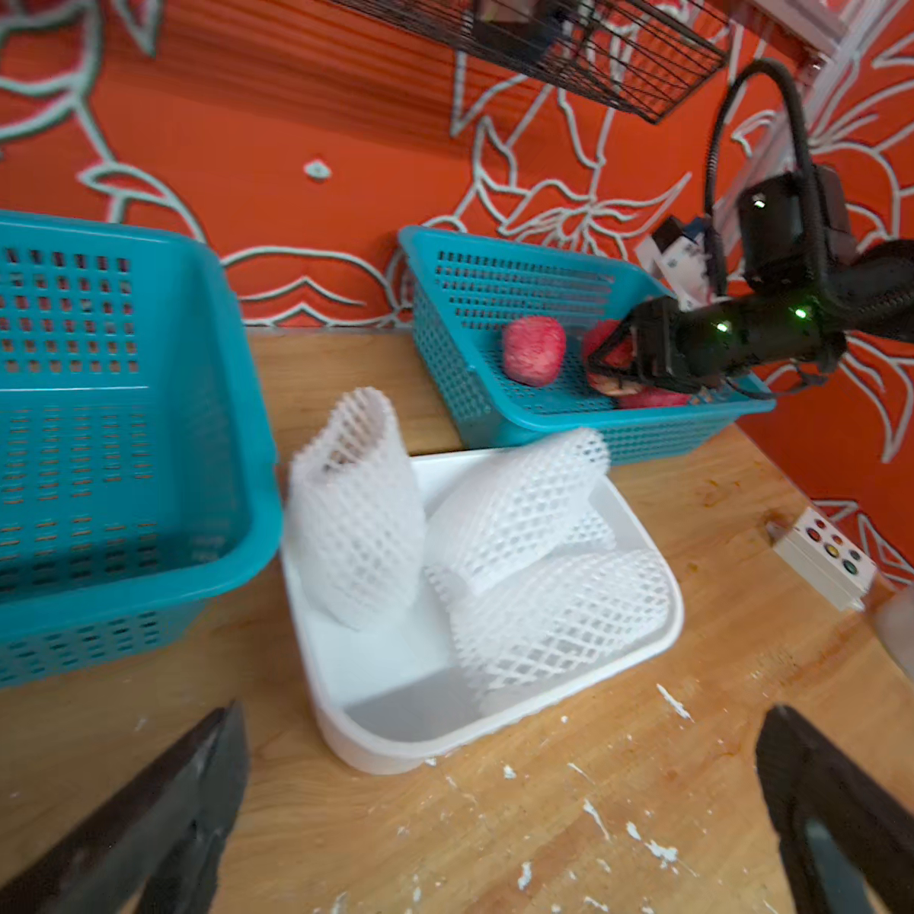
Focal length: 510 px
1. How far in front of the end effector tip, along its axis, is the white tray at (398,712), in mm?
Approximately 132 millimeters
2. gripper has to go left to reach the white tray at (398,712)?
Yes
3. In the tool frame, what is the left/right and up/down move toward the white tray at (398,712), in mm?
61 millimeters to the left, then 171 millimeters down
